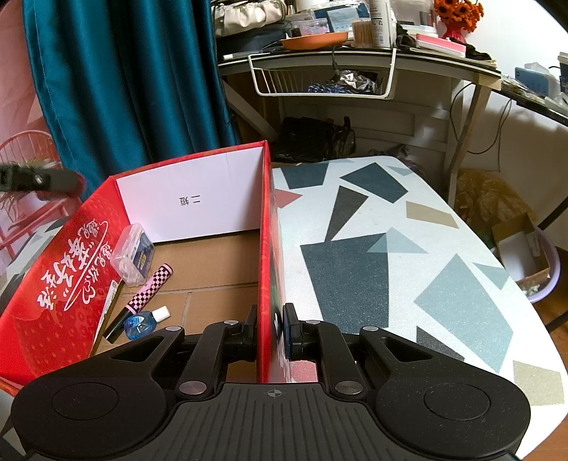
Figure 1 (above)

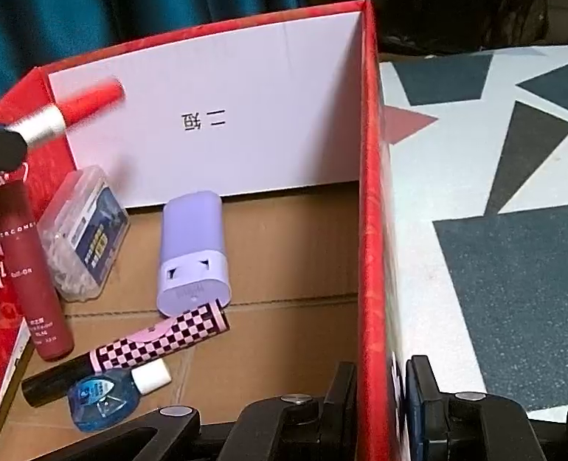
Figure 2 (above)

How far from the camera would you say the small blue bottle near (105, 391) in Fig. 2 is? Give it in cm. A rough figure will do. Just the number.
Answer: 25
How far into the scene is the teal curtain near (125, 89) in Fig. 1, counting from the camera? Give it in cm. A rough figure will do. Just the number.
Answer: 41
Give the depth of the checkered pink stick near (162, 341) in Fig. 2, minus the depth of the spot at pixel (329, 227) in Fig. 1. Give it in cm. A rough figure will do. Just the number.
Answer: -8
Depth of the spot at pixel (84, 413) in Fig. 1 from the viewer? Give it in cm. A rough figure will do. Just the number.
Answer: 4
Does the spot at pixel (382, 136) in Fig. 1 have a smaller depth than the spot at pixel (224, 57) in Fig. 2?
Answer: No.
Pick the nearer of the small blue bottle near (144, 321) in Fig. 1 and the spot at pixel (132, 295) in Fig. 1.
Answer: small blue bottle near (144, 321) in Fig. 1
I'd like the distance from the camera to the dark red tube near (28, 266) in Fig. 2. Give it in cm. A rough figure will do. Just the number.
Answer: 28
